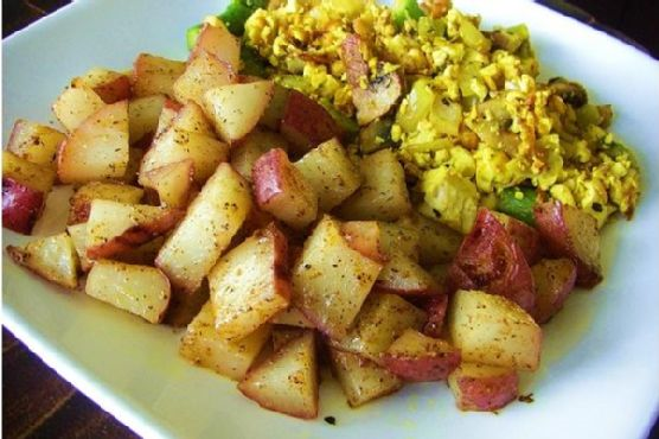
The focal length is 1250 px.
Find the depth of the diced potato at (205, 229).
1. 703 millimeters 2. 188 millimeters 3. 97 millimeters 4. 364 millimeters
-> 4. 364 millimeters
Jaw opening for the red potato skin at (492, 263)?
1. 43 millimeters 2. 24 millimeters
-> 2. 24 millimeters
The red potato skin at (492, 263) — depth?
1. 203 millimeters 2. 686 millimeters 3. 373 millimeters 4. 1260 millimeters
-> 3. 373 millimeters
